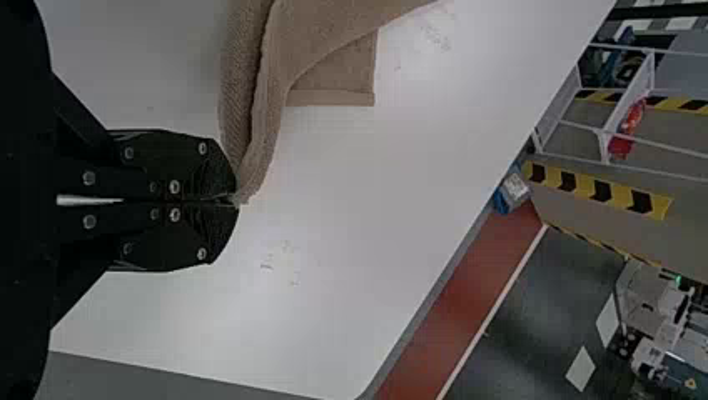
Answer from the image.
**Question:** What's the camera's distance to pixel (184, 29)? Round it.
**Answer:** 0.3 m

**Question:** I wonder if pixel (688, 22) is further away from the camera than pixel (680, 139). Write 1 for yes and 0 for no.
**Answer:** 1

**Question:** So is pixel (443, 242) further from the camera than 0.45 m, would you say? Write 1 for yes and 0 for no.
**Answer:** 1

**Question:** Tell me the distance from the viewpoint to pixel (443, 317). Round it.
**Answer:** 2.4 m

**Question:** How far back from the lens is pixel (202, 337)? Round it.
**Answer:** 0.4 m

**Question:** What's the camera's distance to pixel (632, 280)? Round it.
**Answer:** 5.8 m

